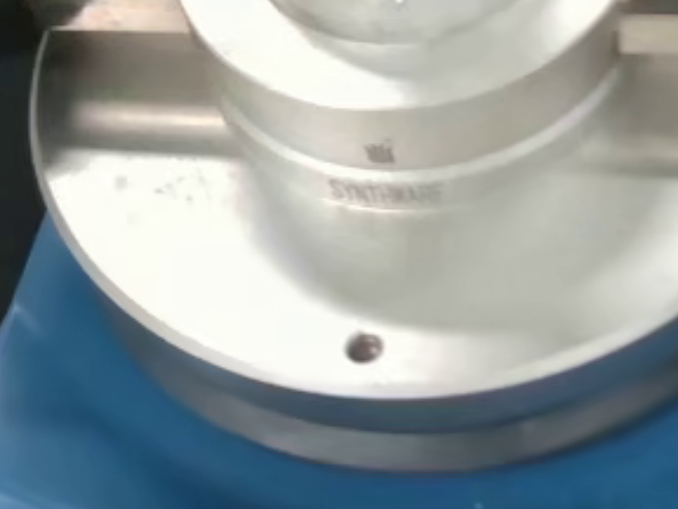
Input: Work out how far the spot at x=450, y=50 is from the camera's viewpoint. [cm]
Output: Roughly 22.7 cm.
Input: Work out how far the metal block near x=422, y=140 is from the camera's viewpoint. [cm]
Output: Roughly 23.2 cm.
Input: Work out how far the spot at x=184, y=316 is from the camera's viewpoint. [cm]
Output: Roughly 25.7 cm.
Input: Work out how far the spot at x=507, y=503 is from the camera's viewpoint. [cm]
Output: Roughly 26.2 cm.
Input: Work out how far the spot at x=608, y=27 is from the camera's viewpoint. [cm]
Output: Roughly 23.1 cm.
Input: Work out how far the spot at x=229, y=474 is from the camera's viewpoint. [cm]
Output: Roughly 27.2 cm.
